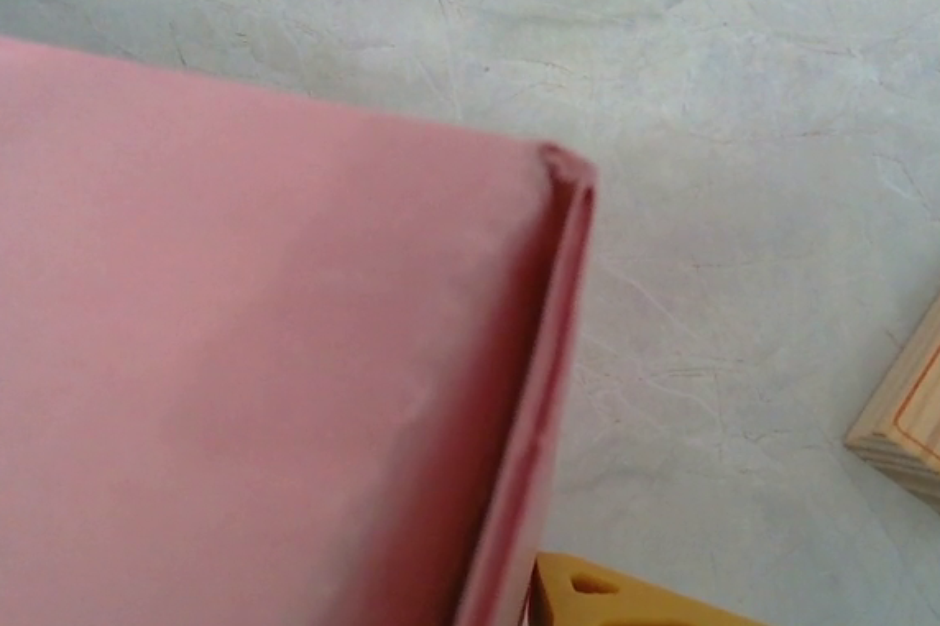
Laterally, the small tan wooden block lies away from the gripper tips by 9.5 cm to the right.
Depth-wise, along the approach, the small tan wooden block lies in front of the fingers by 4.4 cm.
